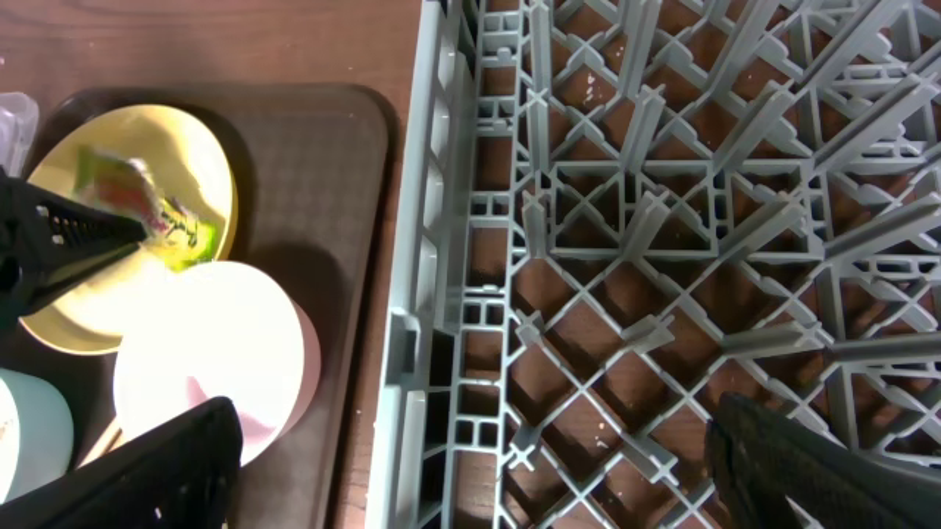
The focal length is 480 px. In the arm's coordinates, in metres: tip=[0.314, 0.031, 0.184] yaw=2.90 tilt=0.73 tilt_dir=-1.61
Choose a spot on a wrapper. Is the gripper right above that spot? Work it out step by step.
Wrapper: at (155, 213)
Spot straight below the gripper: (528, 413)
Gap right in the image ≈ -0.264 m
Gap up in the image ≈ 0.137 m
Image right, in the arm's axes = (cos(yaw), sin(yaw)) = (cos(2.90), sin(2.90)) = (-0.971, 0.239)
Image up, in the arm's axes = (-sin(yaw), cos(yaw)) = (-0.239, -0.971)
Move = gap right · image right + gap up · image up = -0.264 · (-0.971, 0.239) + 0.137 · (-0.239, -0.971) = (0.224, -0.196) m
Goal = tip + move = (0.314, 0.031) + (0.224, -0.196) = (0.538, -0.165) m
Length of the move = √(0.224² + (-0.196)²) = 0.298 m
Lined up (within 0.02 m)? 0.298 ≥ 0.02, so no
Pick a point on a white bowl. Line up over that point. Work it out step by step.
White bowl: at (206, 366)
Spot straight below the gripper: (528, 413)
Gap right in the image ≈ -0.209 m
Gap up in the image ≈ 0.028 m
Image right, in the arm's axes = (cos(yaw), sin(yaw)) = (cos(2.90), sin(2.90)) = (-0.971, 0.239)
Image up, in the arm's axes = (-sin(yaw), cos(yaw)) = (-0.239, -0.971)
Move = gap right · image right + gap up · image up = -0.209 · (-0.971, 0.239) + 0.028 · (-0.239, -0.971) = (0.196, -0.077) m
Goal = tip + move = (0.314, 0.031) + (0.196, -0.077) = (0.510, -0.046) m
Length of the move = √(0.196² + (-0.077)²) = 0.211 m
Lined up before moving (within 0.02 m)? 0.211 ≥ 0.02, so no
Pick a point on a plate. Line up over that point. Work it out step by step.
Plate: at (88, 300)
Spot straight below the gripper: (528, 413)
Gap right in the image ≈ -0.314 m
Gap up in the image ≈ 0.076 m
Image right, in the arm's axes = (cos(yaw), sin(yaw)) = (cos(2.90), sin(2.90)) = (-0.971, 0.239)
Image up, in the arm's axes = (-sin(yaw), cos(yaw)) = (-0.239, -0.971)
Move = gap right · image right + gap up · image up = -0.314 · (-0.971, 0.239) + 0.076 · (-0.239, -0.971) = (0.287, -0.149) m
Goal = tip + move = (0.314, 0.031) + (0.287, -0.149) = (0.601, -0.118) m
Length of the move = √(0.287² + (-0.149)²) = 0.323 m
Lined up before moving (within 0.02 m)? 0.323 ≥ 0.02, so no
